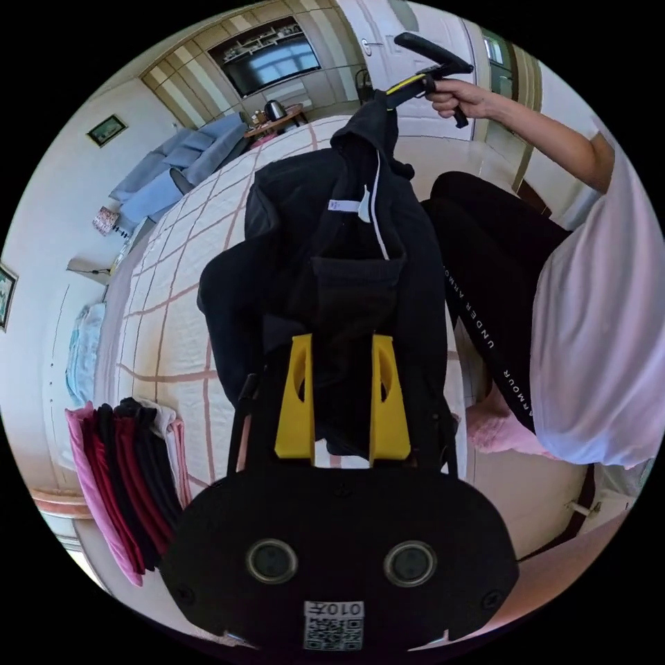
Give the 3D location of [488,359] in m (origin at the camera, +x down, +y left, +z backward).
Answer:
(0.038, -0.280, -0.288)

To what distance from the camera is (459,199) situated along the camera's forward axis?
0.300m

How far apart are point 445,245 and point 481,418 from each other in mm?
421

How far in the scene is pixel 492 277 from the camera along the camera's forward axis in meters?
0.253

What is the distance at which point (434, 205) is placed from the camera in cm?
32.4

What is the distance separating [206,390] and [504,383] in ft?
1.667

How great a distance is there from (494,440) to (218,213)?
3.036 feet

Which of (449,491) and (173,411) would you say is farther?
(173,411)

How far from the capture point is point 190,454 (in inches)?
10.12

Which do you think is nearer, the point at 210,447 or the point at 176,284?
the point at 210,447

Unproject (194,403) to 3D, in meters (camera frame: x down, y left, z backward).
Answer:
(0.112, 0.245, -0.274)

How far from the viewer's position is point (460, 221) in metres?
0.288

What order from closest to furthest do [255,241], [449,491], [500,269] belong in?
[449,491], [255,241], [500,269]

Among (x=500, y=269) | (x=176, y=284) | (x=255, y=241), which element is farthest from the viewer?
(x=176, y=284)

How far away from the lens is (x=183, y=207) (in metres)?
0.559

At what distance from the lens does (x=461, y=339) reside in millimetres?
731

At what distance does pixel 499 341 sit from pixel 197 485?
0.590m

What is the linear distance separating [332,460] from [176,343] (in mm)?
379

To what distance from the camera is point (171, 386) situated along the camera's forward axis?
1.001 feet

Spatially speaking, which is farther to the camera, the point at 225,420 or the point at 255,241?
the point at 225,420

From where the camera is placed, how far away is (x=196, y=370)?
0.288m

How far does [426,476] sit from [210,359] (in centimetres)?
33.0

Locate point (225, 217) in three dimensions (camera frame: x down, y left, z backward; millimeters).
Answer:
(-314, 283, -394)
